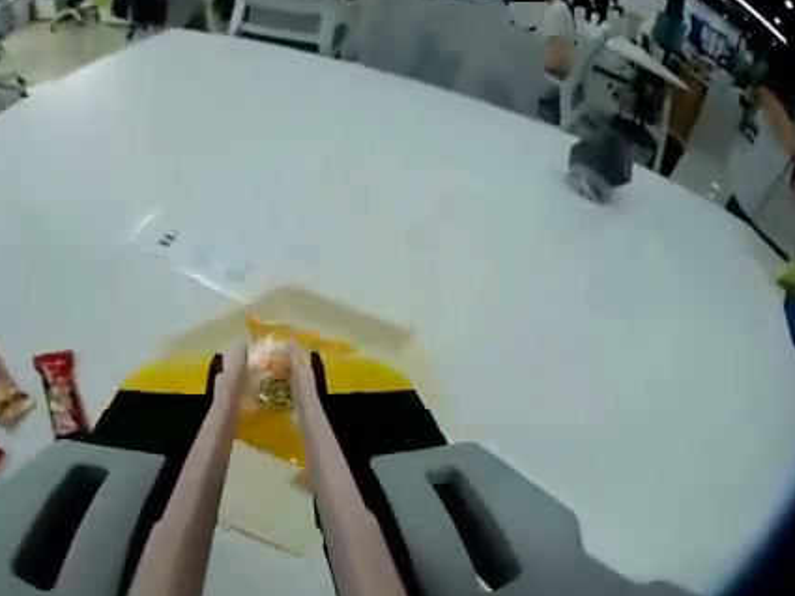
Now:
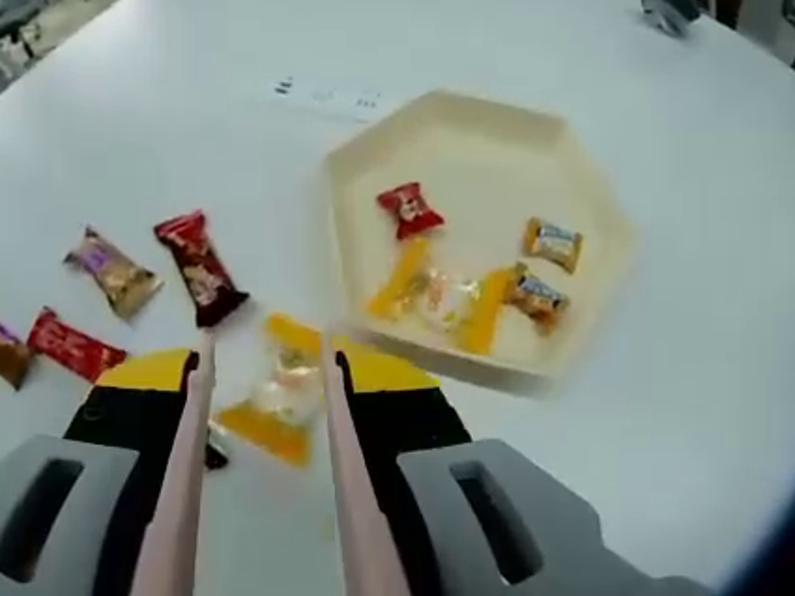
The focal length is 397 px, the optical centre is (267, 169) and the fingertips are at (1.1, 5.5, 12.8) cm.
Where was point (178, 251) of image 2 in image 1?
[48, 386]
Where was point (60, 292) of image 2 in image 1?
out of view
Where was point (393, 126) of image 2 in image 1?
[242, 318]
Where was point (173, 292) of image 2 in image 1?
[41, 417]
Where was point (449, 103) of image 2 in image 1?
[302, 301]
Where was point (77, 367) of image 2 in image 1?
out of view
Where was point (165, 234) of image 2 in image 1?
[41, 366]
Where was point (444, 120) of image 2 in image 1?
[295, 315]
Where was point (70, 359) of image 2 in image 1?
out of view
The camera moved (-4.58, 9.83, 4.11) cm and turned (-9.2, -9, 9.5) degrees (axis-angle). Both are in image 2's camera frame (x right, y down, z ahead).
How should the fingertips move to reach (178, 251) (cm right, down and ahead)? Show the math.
Same point in image 1: (48, 386)
Lens distortion: too large to triangulate
Estimated depth: about 25.2 cm
Right of the camera: about -5.8 cm
Down from the camera: about 5.4 cm
From the fingertips = (right, down, depth) - fingertips = (-5.8, 5.4, 25.2) - (1.1, 5.5, 12.8) = (-6.9, -0.1, 12.4) cm
Between the fingers? no
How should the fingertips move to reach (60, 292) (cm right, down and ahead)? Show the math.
Same point in image 1: out of view, so can't triangulate
Estimated depth: about 26.0 cm
Right of the camera: about -15.5 cm
Down from the camera: about 9.3 cm
From the fingertips = (right, down, depth) - fingertips = (-15.5, 9.3, 26.0) - (1.1, 5.5, 12.8) = (-16.6, 3.8, 13.2) cm
Between the fingers? no
